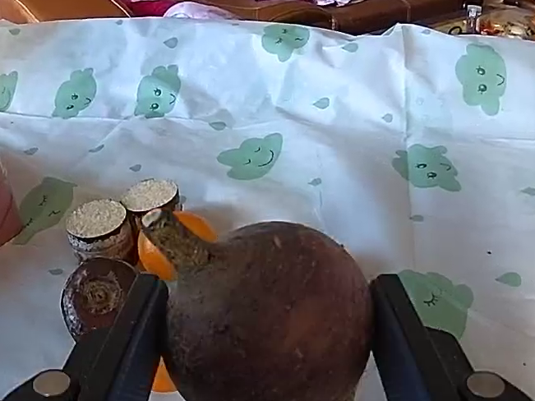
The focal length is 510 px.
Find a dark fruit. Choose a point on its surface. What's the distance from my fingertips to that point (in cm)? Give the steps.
Where the fingertips would meet: pixel (268, 295), depth ≈ 12.9 cm
Dark fruit: pixel (269, 307), depth ≈ 9.2 cm
Forward = object depth - fingertip depth = 9.2 - 12.9 = -3.7 cm
Right of the fingertips ≈ 0.0 cm
Down from the fingertips ≈ -0.8 cm
Distance = √(forward² + right² + down²) = √((-3.7)² + 0.0² + (-0.8)²) = 3.8 cm
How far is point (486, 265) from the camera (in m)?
0.24
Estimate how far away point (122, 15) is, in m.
1.35
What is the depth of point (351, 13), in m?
2.55
